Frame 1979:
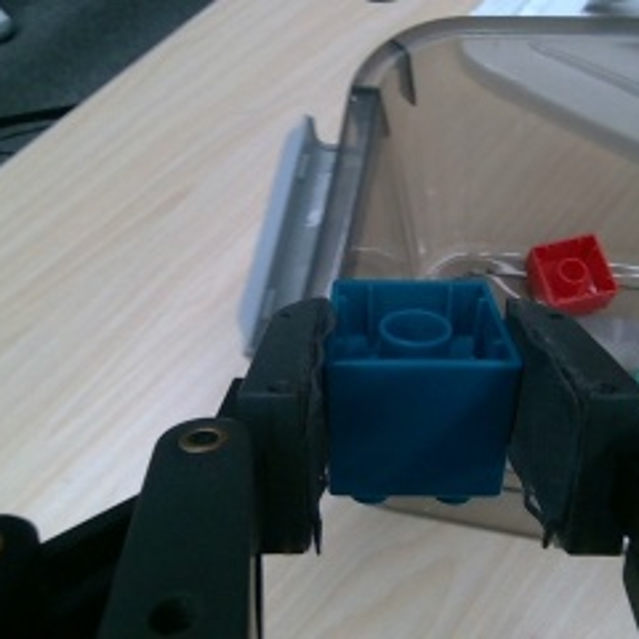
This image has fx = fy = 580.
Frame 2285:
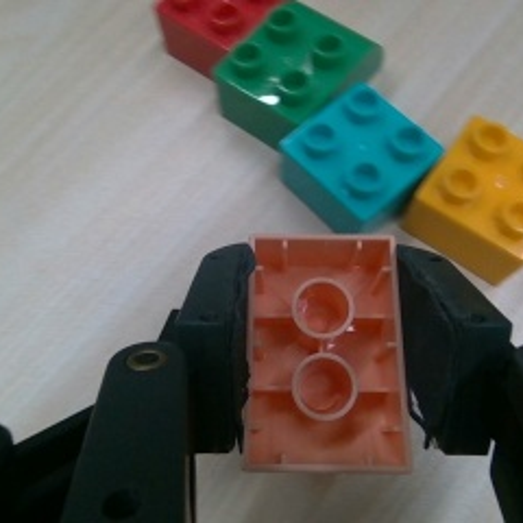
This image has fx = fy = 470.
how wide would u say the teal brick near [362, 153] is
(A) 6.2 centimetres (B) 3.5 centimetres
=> (B) 3.5 centimetres
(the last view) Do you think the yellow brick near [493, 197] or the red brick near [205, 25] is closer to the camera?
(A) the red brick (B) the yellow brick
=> (B) the yellow brick
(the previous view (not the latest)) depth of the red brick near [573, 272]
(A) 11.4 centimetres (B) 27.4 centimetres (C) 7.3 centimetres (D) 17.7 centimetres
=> (B) 27.4 centimetres
